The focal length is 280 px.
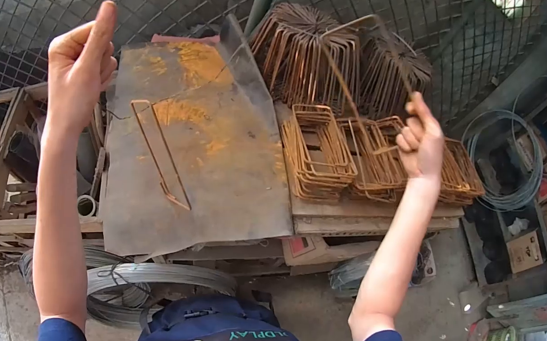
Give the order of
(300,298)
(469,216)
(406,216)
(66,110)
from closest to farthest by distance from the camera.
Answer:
(66,110) → (406,216) → (300,298) → (469,216)

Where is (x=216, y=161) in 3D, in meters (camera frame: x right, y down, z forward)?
(-0.115, -0.019, 0.559)

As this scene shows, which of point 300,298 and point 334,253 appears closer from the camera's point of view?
point 334,253

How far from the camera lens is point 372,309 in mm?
389

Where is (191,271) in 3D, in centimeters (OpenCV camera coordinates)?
(-26.6, 33.4, 84.0)

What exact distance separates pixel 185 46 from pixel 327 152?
0.505m

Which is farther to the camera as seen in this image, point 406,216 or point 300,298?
point 300,298

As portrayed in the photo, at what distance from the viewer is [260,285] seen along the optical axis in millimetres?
1384

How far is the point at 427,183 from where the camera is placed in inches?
14.17

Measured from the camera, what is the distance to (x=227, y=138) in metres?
0.604

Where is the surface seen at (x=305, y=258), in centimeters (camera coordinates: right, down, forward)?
(9.6, 24.8, 75.6)

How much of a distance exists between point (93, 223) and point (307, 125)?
61.0 cm

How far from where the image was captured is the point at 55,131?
0.179 metres

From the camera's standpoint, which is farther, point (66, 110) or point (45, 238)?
point (45, 238)

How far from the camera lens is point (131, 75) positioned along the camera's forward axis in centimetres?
62.1

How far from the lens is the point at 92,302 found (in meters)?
0.912

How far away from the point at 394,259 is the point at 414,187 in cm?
11.2

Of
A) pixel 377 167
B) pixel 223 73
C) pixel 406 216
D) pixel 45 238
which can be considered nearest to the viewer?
pixel 45 238

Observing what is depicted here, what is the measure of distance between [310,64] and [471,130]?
191.2 cm

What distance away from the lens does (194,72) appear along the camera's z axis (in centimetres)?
68.1

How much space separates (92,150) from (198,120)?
2.265 feet

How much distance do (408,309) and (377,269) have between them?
1.666m

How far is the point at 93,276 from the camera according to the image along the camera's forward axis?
26.91 inches
